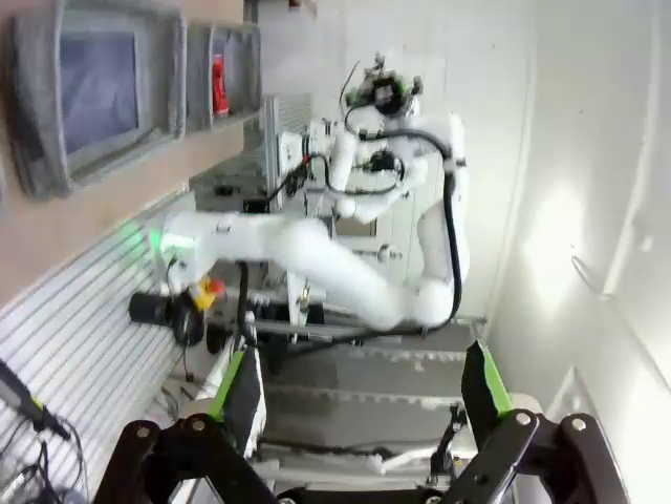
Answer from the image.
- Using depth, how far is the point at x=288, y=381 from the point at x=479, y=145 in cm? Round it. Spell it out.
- Two hundred seventy-five centimetres
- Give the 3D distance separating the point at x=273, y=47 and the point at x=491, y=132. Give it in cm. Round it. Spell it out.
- Two hundred nineteen centimetres
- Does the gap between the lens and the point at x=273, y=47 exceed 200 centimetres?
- Yes
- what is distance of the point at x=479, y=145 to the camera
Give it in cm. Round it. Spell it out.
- Three hundred twenty-four centimetres
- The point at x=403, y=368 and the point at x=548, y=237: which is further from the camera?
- The point at x=403, y=368
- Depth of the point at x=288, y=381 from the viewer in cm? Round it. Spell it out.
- Three hundred twenty-four centimetres
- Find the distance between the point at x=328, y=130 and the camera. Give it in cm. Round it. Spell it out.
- Two hundred fifty-six centimetres
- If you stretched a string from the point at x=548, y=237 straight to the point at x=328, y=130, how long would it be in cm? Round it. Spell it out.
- One hundred eighty-three centimetres
